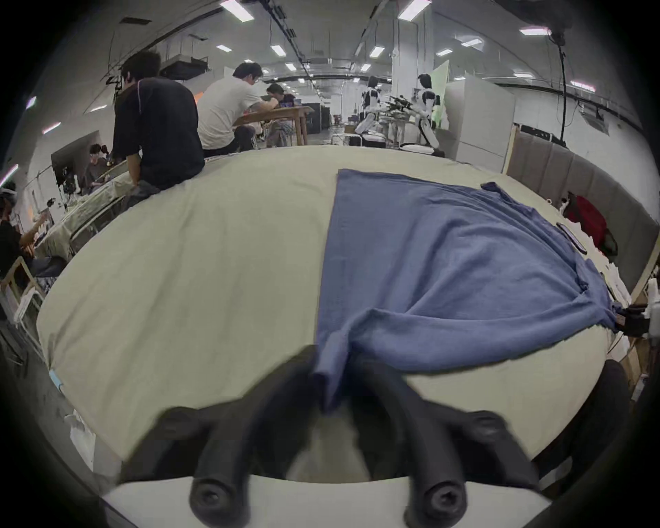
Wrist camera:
how much farther the spot at pixel (391, 136) is than the spot at pixel (300, 271) (metres): 3.089
depth excess of the spot at pixel (495, 184) over the spot at pixel (279, 238) (metres): 0.183
distance the spot at pixel (279, 238) to the spot at pixel (294, 262) (metres): 0.054
the spot at pixel (251, 264) depth estimate (metres): 0.205
the spot at pixel (213, 199) camera distance (metres): 0.369
real distance the spot at pixel (251, 264) to the spot at pixel (300, 271) (metres): 0.057
the spot at pixel (294, 262) observed depth (metres): 0.208
